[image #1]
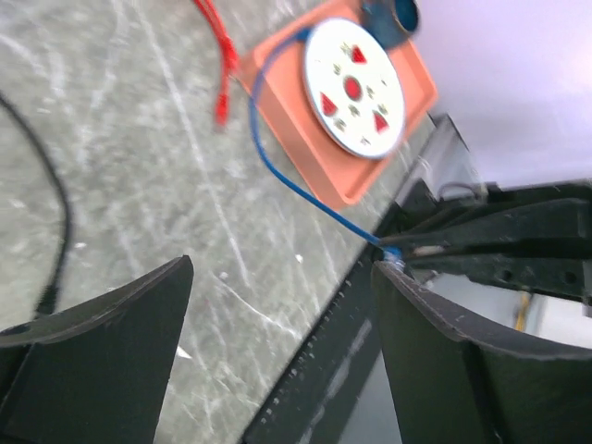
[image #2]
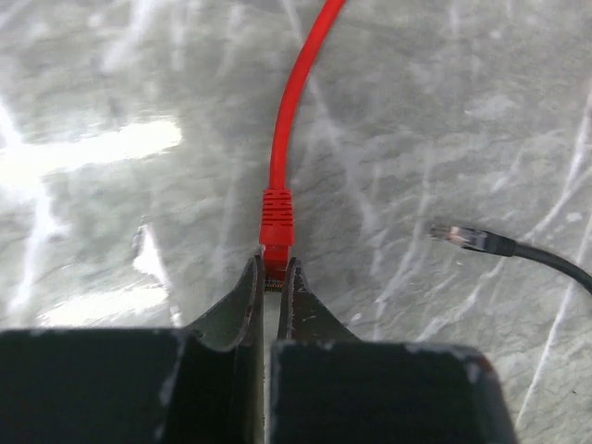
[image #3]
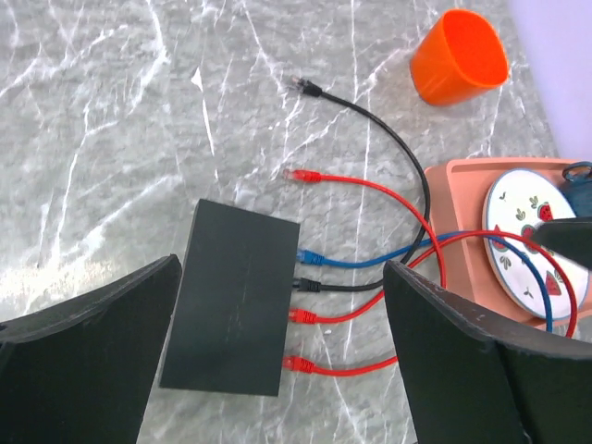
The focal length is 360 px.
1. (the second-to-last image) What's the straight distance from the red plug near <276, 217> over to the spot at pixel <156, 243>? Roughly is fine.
2 in
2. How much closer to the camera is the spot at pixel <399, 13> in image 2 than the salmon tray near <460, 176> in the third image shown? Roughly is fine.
13 in
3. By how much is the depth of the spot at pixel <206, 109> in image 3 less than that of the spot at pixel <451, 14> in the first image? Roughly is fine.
9 in
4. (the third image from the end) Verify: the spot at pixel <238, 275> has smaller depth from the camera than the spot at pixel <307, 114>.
yes
